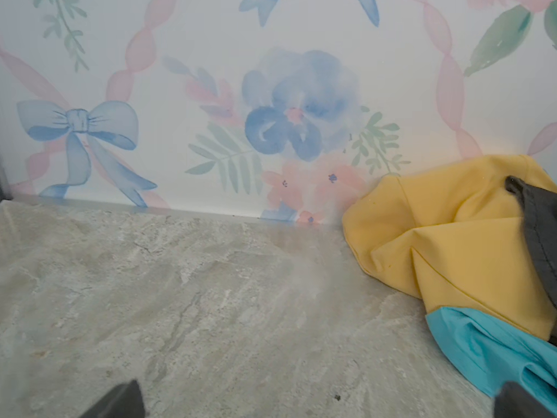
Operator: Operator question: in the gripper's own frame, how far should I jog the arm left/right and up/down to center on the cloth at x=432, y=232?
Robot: 12.9 cm right, then 12.9 cm down
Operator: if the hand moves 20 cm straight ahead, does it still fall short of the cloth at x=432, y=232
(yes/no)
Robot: Yes
